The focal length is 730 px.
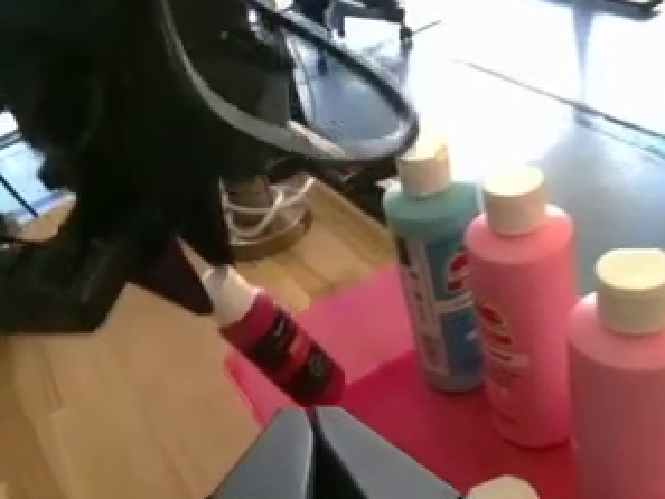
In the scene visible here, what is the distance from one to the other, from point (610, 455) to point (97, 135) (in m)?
0.245

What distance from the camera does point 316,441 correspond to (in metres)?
0.090

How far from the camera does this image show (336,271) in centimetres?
59.8

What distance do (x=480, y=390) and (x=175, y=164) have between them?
26.5 centimetres

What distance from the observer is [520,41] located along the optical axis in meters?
3.025

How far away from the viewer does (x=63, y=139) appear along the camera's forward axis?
272mm

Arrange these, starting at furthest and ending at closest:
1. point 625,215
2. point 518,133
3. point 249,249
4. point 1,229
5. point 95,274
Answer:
point 518,133 → point 625,215 → point 1,229 → point 249,249 → point 95,274

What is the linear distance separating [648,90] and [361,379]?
228.0 cm

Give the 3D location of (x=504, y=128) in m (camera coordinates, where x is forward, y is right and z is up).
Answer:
(2.503, 0.556, 0.392)

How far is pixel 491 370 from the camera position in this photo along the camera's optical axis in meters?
0.394

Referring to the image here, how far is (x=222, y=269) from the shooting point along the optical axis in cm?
36.6

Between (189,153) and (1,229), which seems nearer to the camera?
(189,153)

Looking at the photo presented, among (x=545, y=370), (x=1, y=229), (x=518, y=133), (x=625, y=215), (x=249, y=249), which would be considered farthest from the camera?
(x=518, y=133)

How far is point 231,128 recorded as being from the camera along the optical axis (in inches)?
10.30

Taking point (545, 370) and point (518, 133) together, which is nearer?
point (545, 370)

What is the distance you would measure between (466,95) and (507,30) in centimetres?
54.9

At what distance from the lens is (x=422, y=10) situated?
11.705 ft

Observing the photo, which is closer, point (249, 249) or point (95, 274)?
point (95, 274)

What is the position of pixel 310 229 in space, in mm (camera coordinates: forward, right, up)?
(662, -22, 17)

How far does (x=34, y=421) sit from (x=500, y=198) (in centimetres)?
39.0

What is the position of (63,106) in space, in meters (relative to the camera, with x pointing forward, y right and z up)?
(0.264, -0.100, 0.053)

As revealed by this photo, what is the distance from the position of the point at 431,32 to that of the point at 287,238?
289.2 centimetres

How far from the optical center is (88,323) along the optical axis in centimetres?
25.4
